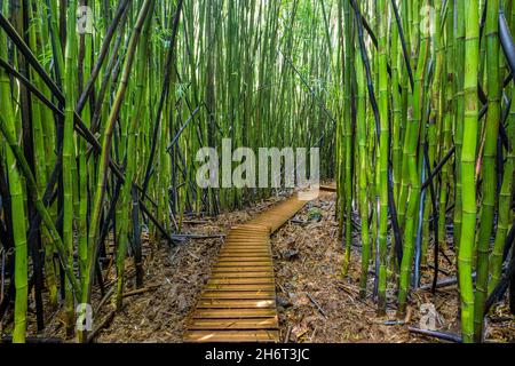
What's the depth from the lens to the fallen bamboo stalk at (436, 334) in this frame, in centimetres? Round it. 324
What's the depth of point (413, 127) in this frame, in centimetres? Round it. 340
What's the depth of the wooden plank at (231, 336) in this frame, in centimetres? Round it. 356
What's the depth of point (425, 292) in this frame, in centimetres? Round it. 396
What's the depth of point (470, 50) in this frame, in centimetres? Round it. 257
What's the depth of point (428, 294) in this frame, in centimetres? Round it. 392
